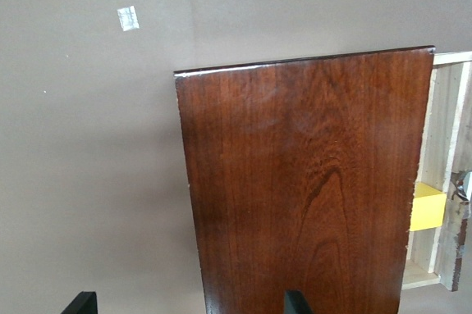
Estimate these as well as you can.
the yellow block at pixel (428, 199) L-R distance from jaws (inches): right: 11.6
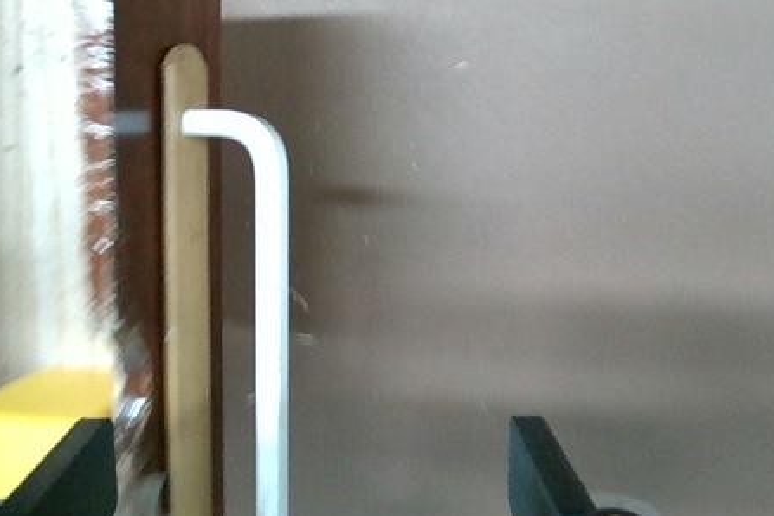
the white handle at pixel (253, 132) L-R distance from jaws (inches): left: 0.7
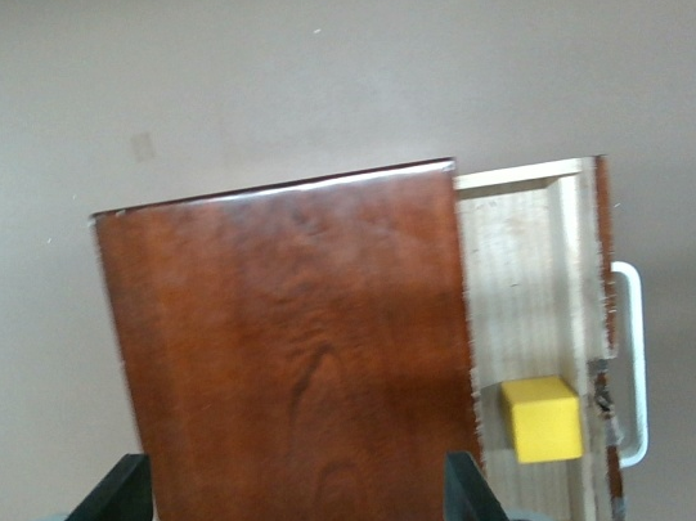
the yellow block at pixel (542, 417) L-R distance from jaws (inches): right: 6.7
